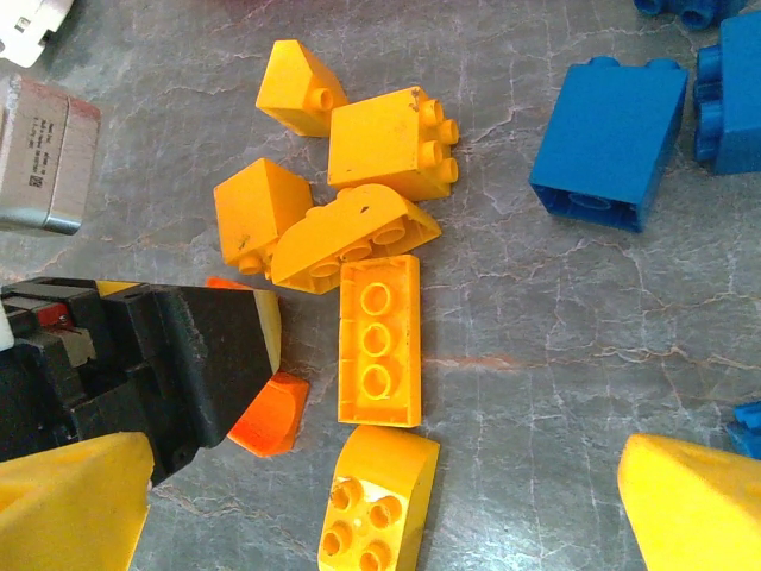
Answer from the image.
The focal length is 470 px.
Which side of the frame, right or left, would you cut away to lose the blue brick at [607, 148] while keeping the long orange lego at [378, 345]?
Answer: Right
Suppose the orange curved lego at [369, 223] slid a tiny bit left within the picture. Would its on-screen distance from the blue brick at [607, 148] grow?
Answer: Yes
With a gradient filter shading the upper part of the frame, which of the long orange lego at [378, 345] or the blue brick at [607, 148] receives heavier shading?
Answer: The blue brick
